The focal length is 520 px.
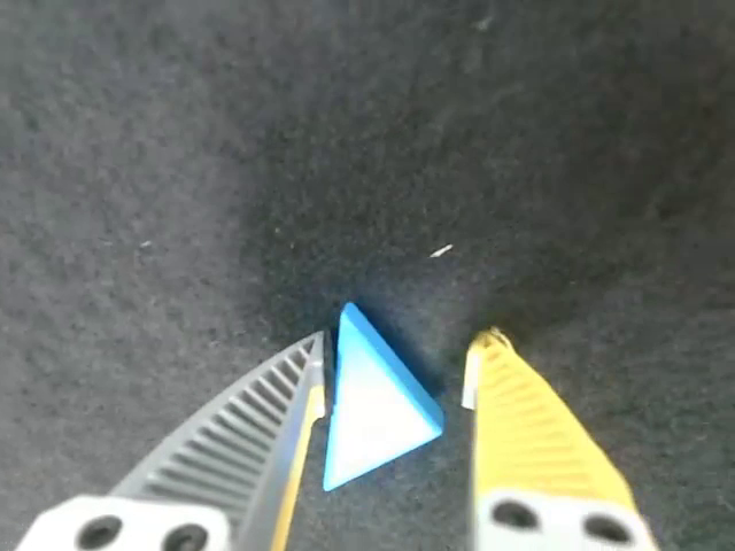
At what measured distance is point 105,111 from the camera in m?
0.092

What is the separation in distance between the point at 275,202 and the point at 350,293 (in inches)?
0.96

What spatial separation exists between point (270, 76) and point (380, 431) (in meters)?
0.075

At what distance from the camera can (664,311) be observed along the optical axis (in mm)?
111

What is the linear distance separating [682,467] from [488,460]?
0.079 meters

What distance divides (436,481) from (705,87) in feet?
0.337

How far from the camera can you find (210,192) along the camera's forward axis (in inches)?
3.89

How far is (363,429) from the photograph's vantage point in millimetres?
115

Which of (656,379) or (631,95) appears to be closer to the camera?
(631,95)

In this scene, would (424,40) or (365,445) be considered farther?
(365,445)

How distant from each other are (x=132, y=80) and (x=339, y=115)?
0.118 ft

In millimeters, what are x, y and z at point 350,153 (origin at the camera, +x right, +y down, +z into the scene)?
(-1, -21, 96)

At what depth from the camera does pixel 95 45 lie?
0.087 metres

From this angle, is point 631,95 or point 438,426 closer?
point 631,95

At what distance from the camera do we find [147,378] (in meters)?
0.117

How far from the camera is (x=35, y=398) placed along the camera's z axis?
11.9cm

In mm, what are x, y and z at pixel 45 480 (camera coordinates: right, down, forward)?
(-77, 53, 130)

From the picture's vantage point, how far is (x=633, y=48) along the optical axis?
3.47 inches

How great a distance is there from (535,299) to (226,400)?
6.5 cm

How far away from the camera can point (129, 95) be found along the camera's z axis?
0.299ft

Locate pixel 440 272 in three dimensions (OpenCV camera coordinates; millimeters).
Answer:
(17, 1, 107)
